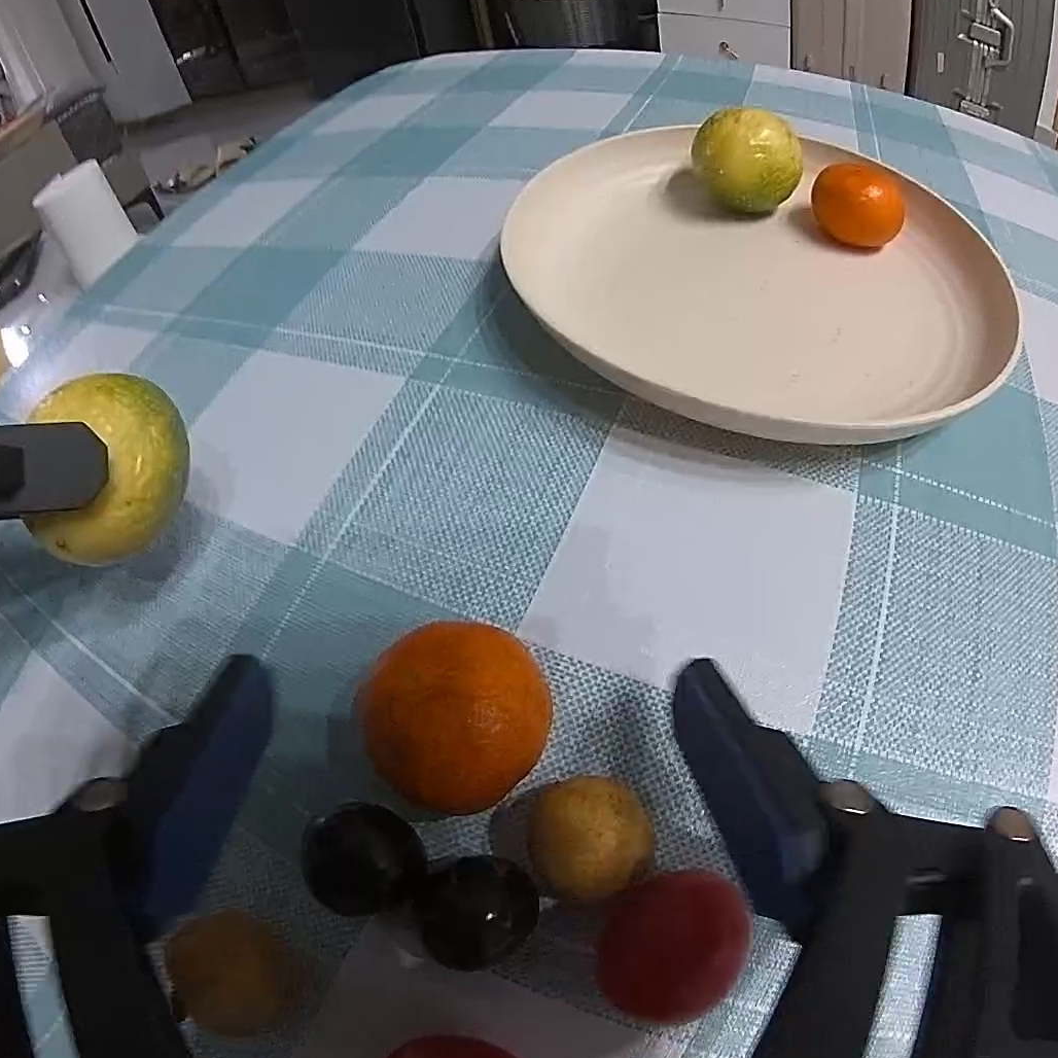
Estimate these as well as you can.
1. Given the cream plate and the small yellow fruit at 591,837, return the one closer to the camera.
the small yellow fruit
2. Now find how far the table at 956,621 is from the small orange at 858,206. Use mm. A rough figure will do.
158 mm
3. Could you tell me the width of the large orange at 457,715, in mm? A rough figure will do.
39 mm
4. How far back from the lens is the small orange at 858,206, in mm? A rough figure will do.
187 mm
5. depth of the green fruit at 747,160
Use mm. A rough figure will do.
199 mm
